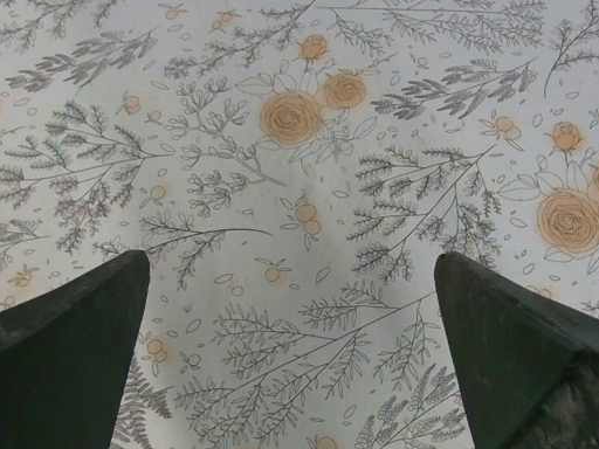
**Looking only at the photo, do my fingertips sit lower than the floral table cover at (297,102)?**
Yes.

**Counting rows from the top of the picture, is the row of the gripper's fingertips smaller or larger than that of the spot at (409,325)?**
The row number is smaller for the gripper's fingertips.

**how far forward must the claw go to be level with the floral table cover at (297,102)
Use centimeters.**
The floral table cover at (297,102) is 18.3 centimeters ahead.

